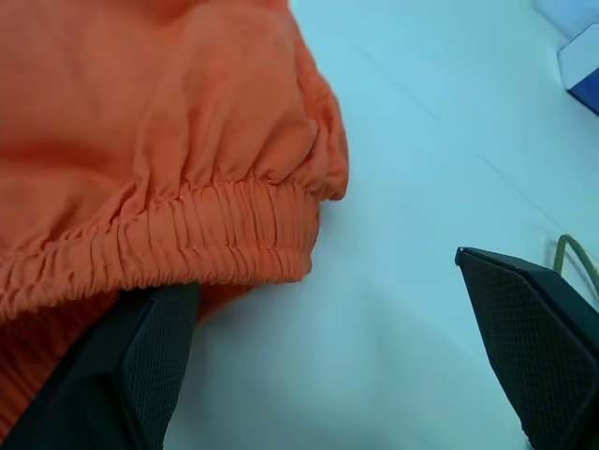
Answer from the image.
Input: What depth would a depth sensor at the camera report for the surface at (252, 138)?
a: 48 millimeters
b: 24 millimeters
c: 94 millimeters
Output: c
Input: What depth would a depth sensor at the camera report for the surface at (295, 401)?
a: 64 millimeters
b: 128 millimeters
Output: b
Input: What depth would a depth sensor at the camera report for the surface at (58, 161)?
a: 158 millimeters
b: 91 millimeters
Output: b
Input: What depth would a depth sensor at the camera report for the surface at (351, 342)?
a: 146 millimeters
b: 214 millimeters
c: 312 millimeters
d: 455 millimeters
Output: a
